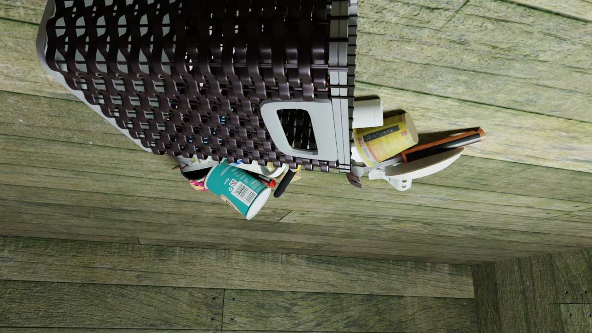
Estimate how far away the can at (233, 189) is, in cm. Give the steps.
Endpoints: (211, 168), (262, 207)
True span: about 16.7 cm
Apparent span = sqrt((262 - 211)^2 + (207 - 168)^2) = 64 px
Focal length: about 420 px
Depth = focal length * true span / apparent span = 420 * 16.7 / 64 = 109.6 cm
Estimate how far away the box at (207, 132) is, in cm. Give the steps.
Endpoints: (166, 119), (260, 119)
True span: about 20.0 cm
Apparent span = 260 - 166 = 94 px
Depth = focal length * true span / apparent span = 420 * 20.0 / 94 = 89.4 cm
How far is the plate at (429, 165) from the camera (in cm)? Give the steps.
Endpoints: (385, 175), (461, 153)
True span: about 18.6 cm
Apparent span = sqrt((461 - 385)^2 + (175 - 153)^2) = 79 px
Depth = focal length * true span / apparent span = 420 * 18.6 / 79 = 98.9 cm
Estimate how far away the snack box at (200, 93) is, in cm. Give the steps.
Endpoints: (171, 106), (230, 106)
True span: about 10.5 cm
Apparent span = 230 - 171 = 59 px
Depth = focal length * true span / apparent span = 420 * 10.5 / 59 = 74.7 cm
